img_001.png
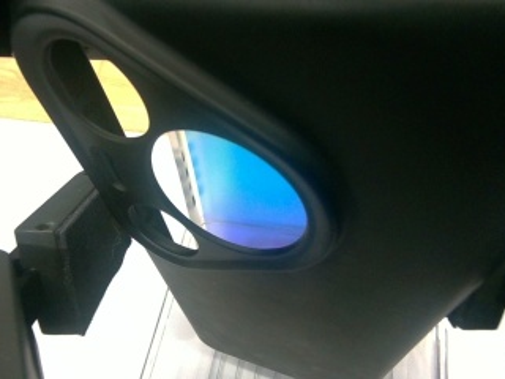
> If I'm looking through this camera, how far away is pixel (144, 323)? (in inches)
8.1 inches.
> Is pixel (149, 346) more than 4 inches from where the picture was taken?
Yes.
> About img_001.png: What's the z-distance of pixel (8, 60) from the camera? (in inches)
15.9 inches.
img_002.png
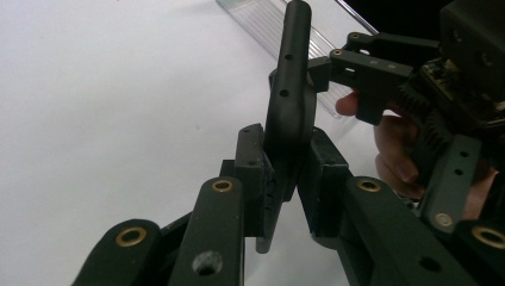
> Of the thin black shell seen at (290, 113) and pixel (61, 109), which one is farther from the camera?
Pixel (61, 109).
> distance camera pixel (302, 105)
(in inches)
3.4 inches.
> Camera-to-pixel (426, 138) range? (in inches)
5.3 inches.
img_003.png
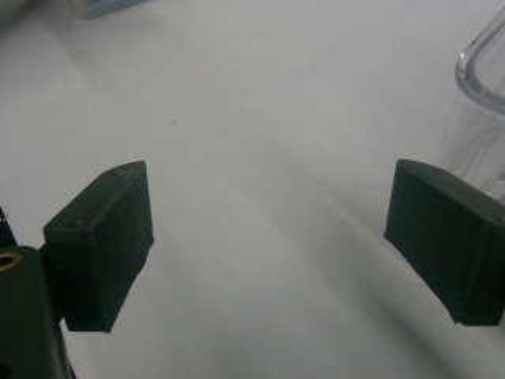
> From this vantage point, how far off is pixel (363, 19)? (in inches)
7.2 inches.
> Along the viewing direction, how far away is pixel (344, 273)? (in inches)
5.3 inches.
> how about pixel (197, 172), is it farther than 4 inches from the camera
Yes.
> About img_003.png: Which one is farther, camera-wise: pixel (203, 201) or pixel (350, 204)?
Pixel (203, 201).
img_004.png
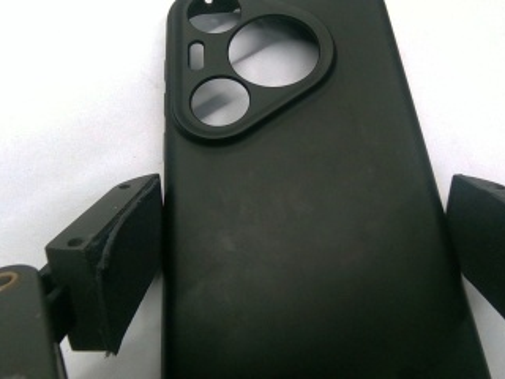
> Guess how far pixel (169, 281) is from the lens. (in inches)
3.3 inches.
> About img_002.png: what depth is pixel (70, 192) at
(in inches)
8.2 inches.
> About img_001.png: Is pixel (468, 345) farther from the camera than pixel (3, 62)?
No.
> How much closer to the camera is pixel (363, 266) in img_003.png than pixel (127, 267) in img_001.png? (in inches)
3.6 inches.
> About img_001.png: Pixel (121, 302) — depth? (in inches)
8.5 inches.
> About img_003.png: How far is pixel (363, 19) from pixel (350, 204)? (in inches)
4.1 inches.
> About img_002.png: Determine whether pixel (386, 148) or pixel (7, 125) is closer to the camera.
Pixel (386, 148).
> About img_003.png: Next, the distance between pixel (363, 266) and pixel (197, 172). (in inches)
3.6 inches.
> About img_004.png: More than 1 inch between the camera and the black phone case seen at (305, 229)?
Yes.
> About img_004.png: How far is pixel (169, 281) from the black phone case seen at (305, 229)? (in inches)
1.4 inches.
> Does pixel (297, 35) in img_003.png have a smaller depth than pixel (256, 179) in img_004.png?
No.
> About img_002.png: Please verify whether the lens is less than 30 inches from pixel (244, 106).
Yes.
